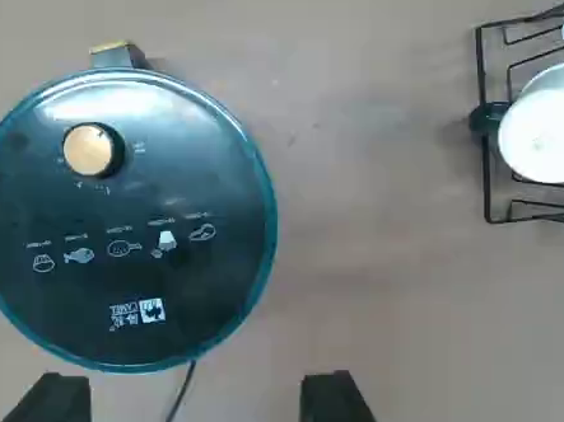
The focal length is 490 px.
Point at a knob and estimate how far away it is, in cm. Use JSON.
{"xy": [88, 150], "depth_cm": 30.2}
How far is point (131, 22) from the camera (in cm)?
55.8
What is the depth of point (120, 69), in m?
0.32
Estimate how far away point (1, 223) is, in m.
0.33
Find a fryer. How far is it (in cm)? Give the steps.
Position in the image: (124, 220)
Edge pixels: (38, 344), (207, 95)
Apparent size = √((207 - 38)² + (344 - 95)²) = 301 px
Real size ≈ 20.8 cm
Distance = focal length × real size / apparent size = 490 × 20.8 / 301 = 33.9 cm
